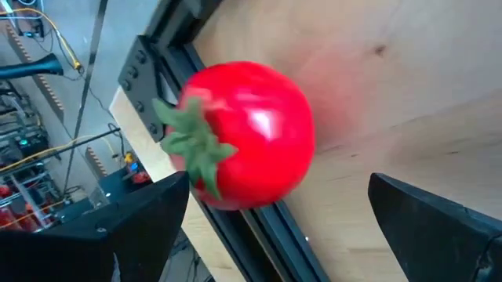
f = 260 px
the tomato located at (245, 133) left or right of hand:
left
